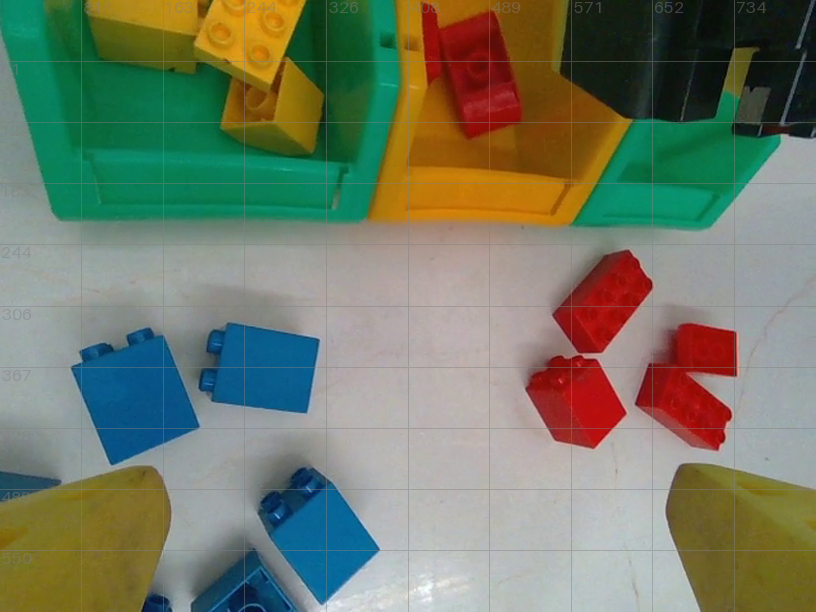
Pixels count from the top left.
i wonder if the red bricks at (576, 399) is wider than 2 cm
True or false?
True.
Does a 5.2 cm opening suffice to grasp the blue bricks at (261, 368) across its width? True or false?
True.
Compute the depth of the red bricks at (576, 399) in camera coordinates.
26.8 cm.
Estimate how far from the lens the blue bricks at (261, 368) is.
20.2 cm.
